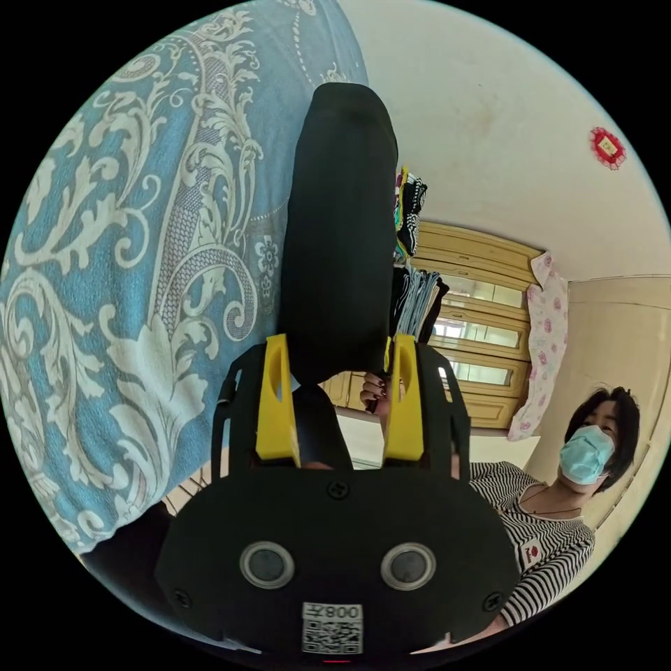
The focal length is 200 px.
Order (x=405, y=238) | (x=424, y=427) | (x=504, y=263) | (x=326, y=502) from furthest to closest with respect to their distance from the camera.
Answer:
(x=504, y=263) > (x=405, y=238) > (x=424, y=427) > (x=326, y=502)

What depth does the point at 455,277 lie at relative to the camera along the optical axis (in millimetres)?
1569

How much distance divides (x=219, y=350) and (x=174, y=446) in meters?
0.075

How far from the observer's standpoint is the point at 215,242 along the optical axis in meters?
0.111

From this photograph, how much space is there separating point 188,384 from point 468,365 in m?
2.083

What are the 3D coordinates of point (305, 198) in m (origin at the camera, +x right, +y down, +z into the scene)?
(-0.033, -0.149, 0.172)

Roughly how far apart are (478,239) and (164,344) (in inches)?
86.67

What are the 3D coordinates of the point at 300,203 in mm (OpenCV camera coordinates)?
(-40, -146, 176)

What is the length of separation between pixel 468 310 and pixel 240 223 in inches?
77.15

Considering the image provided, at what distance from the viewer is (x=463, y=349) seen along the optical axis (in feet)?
5.433

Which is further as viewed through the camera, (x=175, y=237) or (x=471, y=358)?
(x=471, y=358)

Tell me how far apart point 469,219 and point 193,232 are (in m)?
2.049

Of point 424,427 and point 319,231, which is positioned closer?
point 424,427

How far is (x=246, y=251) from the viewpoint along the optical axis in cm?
14.6

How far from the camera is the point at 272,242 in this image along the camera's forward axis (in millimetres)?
176

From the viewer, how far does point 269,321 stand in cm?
19.3

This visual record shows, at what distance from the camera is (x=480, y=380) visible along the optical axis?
1.640 meters

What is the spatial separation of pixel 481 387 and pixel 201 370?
220.0cm

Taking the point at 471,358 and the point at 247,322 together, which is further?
the point at 471,358

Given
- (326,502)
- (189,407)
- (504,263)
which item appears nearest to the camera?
(326,502)

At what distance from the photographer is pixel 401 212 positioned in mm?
821

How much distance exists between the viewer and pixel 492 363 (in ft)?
5.195

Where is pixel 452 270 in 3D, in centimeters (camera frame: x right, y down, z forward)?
(104.7, -64.6, 155.0)
